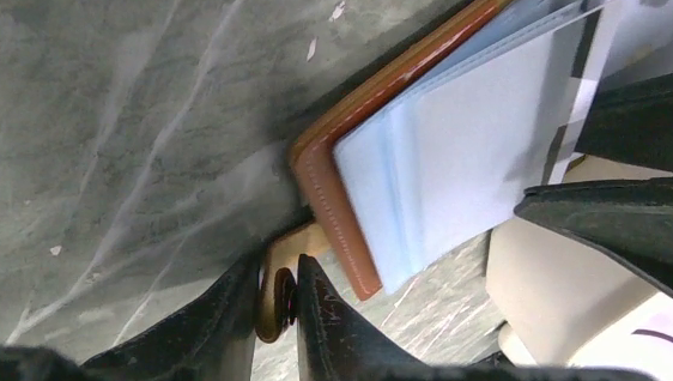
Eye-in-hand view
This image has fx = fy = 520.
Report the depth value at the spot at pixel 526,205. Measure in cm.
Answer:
16.2 cm.
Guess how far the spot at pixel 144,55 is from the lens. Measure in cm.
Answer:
8.5 cm.
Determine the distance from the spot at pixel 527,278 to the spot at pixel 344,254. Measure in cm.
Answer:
11.0 cm.
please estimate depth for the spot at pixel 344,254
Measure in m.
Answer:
0.153 m.
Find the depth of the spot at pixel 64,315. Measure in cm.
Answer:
11.9 cm.
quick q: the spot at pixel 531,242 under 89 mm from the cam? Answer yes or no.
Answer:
No.
